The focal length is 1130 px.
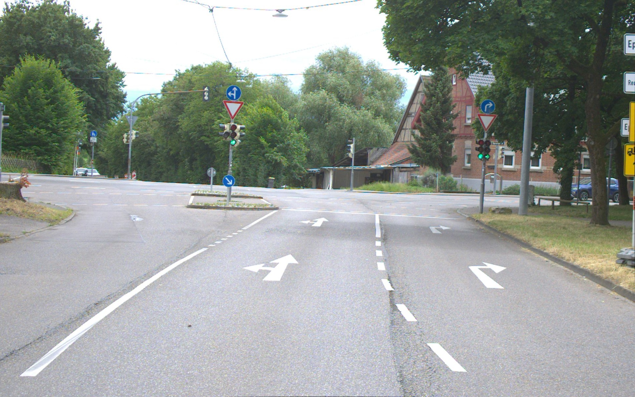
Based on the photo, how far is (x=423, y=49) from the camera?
3167cm

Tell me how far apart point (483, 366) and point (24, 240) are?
14.5 meters

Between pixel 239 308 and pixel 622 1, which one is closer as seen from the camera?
pixel 239 308

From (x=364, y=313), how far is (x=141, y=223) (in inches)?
677

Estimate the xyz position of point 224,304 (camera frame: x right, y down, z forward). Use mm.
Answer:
(-1047, 1269, 13105)

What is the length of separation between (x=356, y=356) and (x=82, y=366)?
2318 mm

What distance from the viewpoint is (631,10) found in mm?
37053

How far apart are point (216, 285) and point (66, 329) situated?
4.51m

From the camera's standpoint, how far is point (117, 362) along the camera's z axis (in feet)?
29.8

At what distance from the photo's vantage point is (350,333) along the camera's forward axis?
36.1 ft

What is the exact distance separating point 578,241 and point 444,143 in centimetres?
5189

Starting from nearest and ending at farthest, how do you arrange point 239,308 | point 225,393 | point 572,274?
point 225,393 → point 239,308 → point 572,274

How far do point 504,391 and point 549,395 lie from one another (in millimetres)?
320

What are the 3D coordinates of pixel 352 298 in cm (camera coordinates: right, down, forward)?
(46, 129, 1415)

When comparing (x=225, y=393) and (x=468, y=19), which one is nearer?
(x=225, y=393)

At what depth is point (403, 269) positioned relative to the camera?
60.5 feet

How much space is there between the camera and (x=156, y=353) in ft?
31.4

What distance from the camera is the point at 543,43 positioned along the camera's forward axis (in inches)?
1197

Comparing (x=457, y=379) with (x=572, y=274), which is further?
(x=572, y=274)

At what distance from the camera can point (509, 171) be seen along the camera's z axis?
77466 millimetres

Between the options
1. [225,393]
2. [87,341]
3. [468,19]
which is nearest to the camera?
[225,393]

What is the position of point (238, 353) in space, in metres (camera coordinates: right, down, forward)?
(-0.65, 1.35, 9.67)

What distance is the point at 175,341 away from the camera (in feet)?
33.9
